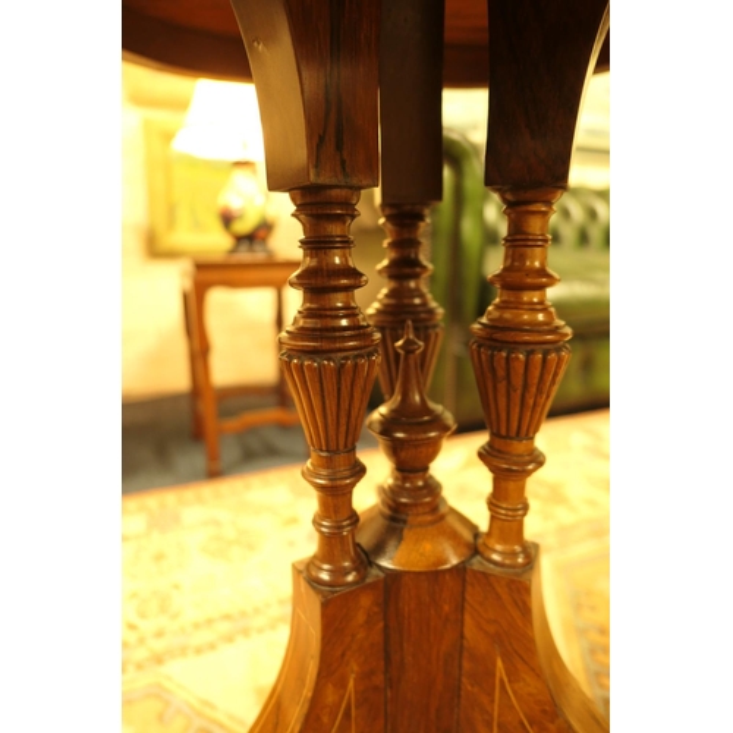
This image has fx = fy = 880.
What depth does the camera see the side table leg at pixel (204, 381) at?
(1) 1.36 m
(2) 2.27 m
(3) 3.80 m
(2) 2.27 m
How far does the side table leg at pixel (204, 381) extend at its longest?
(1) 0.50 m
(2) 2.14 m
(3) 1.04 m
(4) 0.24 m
(1) 0.50 m
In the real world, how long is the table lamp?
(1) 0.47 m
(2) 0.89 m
(1) 0.47 m
